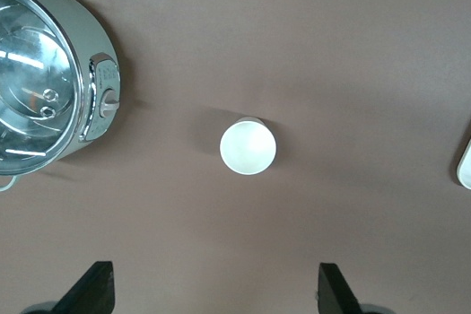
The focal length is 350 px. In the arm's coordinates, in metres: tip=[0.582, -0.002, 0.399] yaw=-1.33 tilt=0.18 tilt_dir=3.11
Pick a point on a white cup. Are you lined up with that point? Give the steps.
White cup: at (248, 146)
Going straight down, the gripper lands at: (241, 134)
Error right in the image: about 0.008 m
Error up in the image: about -0.017 m
Image right, in the arm's axes = (cos(yaw), sin(yaw)) = (cos(-1.33), sin(-1.33)) = (0.238, -0.971)
Image up, in the arm's axes = (-sin(yaw), cos(yaw)) = (0.971, 0.238)
Move = error right * image right + error up * image up = 0.008 * (0.238, -0.971) + (-0.017) * (0.971, 0.238) = (-0.015, -0.012) m
Goal = tip + move = (0.582, -0.002) + (-0.015, -0.012) = (0.567, -0.014) m
Length of the move = sqrt((-0.015)^2 + (-0.012)^2) = 0.019 m
Lined up (within 0.02 m)? 0.019 < 0.02, so yes
